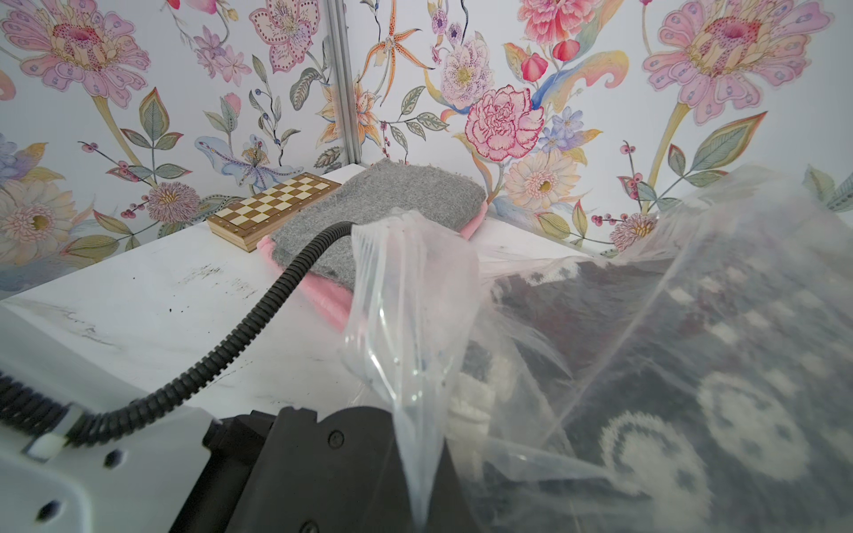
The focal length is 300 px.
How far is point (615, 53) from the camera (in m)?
0.429
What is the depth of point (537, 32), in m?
0.479
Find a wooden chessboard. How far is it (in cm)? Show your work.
Location: (253, 217)
Edge pixels: (223, 237), (325, 179)
Apparent span = √((325 - 223)² + (237 - 179)²) = 117 px
True span ≈ 23.9 cm
Depth = focal length · true span / apparent span = 300 · 23.9 / 117 = 61.3 cm
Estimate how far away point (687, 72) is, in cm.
39.1
